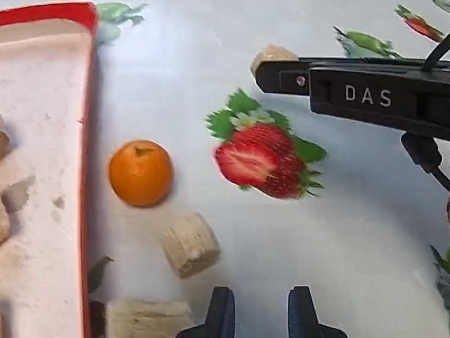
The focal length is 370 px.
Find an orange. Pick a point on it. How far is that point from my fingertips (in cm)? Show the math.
Where the fingertips would meet: at (258, 299), depth ≈ 13.1 cm
Orange: at (139, 170), depth ≈ 17.8 cm
Forward = object depth − fingertip depth = 17.8 − 13.1 = 4.7 cm
Right of the fingertips ≈ -5.9 cm
Down from the fingertips ≈ -5.1 cm
Total distance = √(forward² + right² + down²) = √(4.7² + (-5.9)² + (-5.1)²) = 9.1 cm
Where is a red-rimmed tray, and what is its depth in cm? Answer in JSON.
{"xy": [25, 61], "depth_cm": 23.5}
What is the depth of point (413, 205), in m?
0.246
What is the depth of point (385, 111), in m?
0.124
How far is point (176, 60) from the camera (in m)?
0.271
